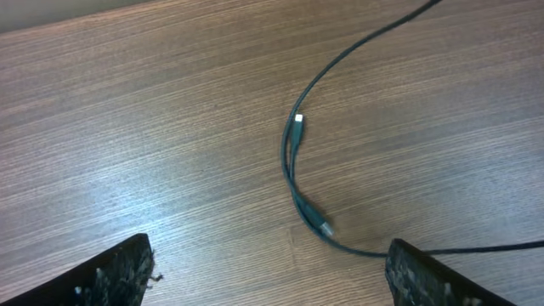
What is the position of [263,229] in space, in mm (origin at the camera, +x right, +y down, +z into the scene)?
(-8, 74, 272)

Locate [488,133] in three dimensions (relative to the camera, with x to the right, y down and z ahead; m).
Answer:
(0.227, -0.021, 0.287)

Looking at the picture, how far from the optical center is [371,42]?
0.305 meters

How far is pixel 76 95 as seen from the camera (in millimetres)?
298

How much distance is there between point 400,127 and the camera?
289 millimetres

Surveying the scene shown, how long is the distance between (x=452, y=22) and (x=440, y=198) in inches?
7.86

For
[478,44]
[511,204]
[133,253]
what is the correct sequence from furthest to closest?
[478,44]
[511,204]
[133,253]

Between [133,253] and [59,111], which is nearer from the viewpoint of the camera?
[133,253]

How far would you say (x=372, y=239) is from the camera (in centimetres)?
27.0

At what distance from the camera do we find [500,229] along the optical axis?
27.1 cm

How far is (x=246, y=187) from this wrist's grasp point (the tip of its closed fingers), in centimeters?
18.6

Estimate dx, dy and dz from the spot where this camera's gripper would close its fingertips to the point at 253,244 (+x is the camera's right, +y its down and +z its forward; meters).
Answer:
(-0.017, 0.055, 0.175)

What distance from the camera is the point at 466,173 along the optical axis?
0.919 ft

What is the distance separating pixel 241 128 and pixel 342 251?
15.9cm

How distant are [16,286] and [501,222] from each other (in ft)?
1.575

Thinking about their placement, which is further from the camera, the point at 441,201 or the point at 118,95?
the point at 118,95

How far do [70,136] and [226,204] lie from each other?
0.183m

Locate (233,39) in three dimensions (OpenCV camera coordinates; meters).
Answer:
(-0.044, -0.128, 0.307)

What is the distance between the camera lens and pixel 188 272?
0.266 meters

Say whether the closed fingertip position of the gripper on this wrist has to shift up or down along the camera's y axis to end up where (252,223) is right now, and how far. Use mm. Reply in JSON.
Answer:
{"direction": "down", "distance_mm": 35}

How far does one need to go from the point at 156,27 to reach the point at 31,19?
0.142 meters

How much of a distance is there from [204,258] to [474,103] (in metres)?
0.325

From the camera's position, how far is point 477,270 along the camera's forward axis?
0.867ft

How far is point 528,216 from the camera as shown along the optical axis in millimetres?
273

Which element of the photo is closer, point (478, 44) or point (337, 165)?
point (337, 165)

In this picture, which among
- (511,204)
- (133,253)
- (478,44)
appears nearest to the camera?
(133,253)

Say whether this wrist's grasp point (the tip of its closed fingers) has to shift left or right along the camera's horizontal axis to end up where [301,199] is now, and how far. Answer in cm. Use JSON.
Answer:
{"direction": "right", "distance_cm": 3.0}
